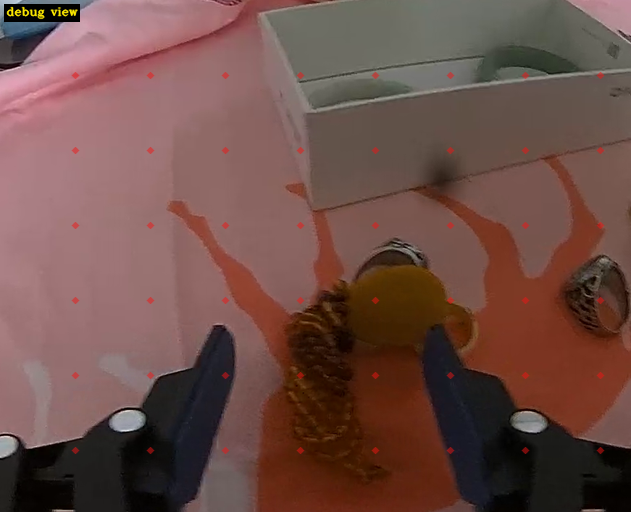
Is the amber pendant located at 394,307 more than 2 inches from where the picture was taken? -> yes
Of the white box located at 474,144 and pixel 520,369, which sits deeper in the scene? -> white box located at 474,144
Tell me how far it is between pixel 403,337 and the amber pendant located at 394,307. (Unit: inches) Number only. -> 0.4
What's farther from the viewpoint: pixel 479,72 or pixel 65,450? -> pixel 479,72
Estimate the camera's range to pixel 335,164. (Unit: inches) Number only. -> 6.1
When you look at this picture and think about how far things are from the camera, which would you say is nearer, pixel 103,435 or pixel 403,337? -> pixel 103,435
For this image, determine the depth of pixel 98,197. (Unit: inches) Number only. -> 7.3
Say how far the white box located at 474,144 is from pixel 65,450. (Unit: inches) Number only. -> 6.7
